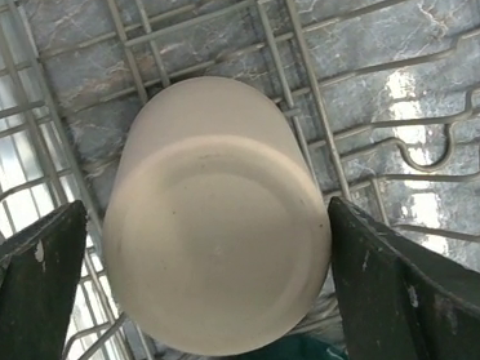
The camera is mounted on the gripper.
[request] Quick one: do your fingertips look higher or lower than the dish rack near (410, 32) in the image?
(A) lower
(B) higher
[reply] (A)
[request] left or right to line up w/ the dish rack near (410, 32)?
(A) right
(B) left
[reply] (A)
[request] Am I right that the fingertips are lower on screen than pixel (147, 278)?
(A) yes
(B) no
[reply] (B)
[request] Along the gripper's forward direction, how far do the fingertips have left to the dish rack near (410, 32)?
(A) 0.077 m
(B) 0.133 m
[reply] (B)
